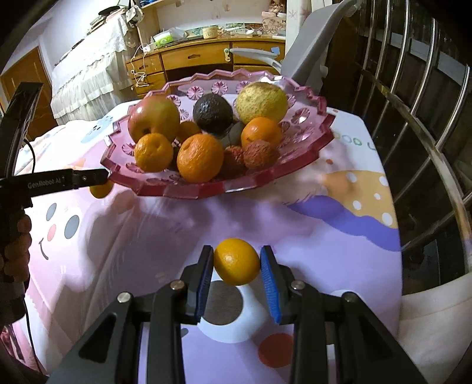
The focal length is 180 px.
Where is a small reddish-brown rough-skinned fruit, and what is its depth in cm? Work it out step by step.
Location: (259, 154)
Edges: (243, 155), (279, 155)
Span in pixels = 279 − 243 = 36 px
Actual span ≈ 3.2 cm
Distance = focal length × actual span ÷ span in pixels = 180 × 3.2 ÷ 36 = 16.0 cm
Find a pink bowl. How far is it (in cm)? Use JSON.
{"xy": [305, 125], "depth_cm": 18.5}
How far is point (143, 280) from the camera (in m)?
0.147
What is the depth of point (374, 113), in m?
0.380
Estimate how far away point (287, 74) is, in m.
0.561
